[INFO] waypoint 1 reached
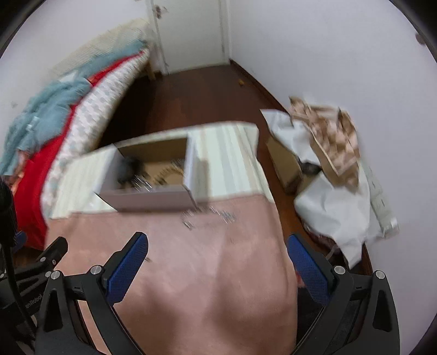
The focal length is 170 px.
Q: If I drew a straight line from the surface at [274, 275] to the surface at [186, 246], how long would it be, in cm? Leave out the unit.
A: 15.1
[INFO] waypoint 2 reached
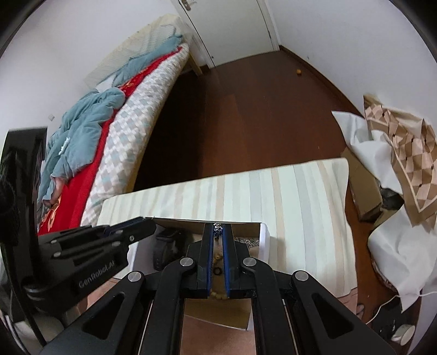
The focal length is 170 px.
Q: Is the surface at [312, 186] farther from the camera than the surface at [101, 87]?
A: No.
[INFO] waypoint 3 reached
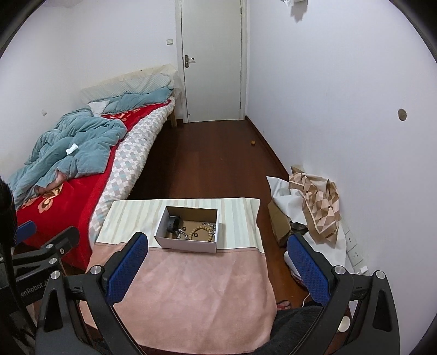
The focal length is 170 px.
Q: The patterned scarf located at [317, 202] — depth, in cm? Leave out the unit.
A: 78.2
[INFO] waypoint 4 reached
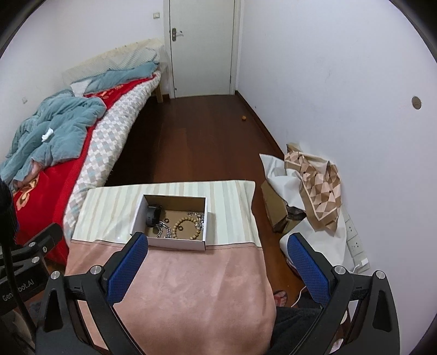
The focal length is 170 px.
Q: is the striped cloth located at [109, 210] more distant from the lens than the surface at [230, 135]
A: No.
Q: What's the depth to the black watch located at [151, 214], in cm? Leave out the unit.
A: 40.6
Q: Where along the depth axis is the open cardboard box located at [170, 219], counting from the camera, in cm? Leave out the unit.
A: 45.4
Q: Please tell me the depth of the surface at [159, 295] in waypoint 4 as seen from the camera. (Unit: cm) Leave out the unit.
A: 32.0
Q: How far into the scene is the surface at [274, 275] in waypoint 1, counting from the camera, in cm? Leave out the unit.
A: 22.6
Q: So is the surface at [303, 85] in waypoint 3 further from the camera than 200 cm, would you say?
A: No.
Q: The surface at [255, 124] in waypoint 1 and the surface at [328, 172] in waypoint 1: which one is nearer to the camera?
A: surface at [328, 172] in waypoint 1
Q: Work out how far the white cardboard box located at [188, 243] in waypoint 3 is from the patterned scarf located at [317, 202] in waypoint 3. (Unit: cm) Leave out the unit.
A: 70.0
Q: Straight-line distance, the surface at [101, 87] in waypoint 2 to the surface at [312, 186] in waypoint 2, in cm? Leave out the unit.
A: 232.9
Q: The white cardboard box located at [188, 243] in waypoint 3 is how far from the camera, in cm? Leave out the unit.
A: 45.0
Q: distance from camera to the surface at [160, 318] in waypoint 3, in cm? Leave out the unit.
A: 32.2
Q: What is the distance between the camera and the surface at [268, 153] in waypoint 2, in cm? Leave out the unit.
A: 83.4
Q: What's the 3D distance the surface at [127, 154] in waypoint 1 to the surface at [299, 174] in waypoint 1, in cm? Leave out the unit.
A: 61.2
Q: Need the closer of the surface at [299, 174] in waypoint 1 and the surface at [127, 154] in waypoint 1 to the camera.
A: surface at [127, 154] in waypoint 1
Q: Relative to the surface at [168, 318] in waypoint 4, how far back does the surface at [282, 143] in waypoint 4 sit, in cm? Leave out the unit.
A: 93.5
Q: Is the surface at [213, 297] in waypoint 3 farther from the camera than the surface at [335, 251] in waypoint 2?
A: Yes.
